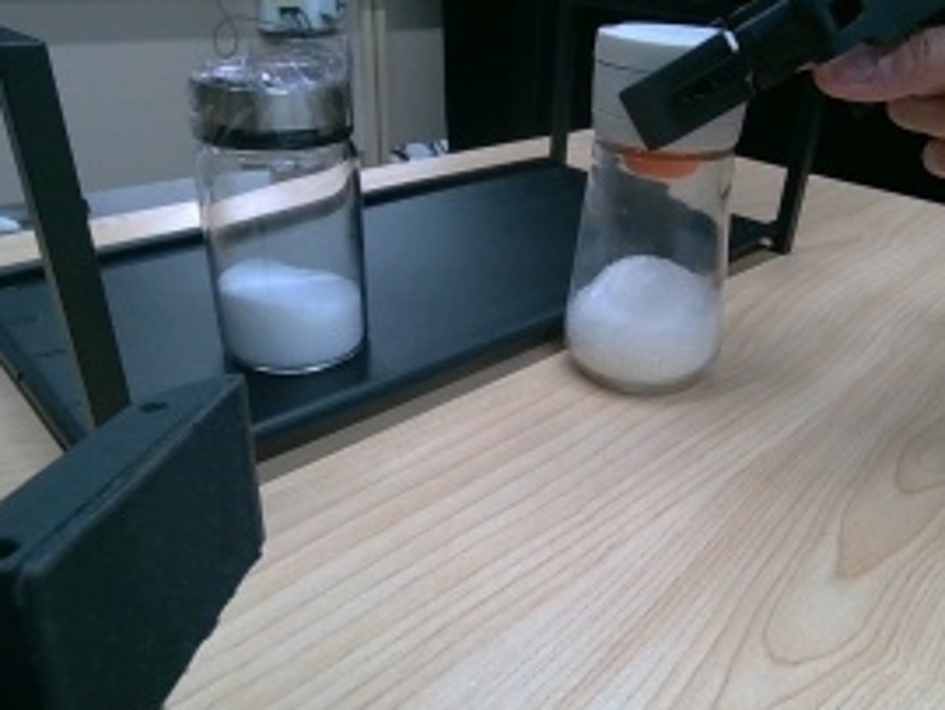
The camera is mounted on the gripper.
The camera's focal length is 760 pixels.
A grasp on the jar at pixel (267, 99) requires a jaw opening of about 6.7 centimeters.
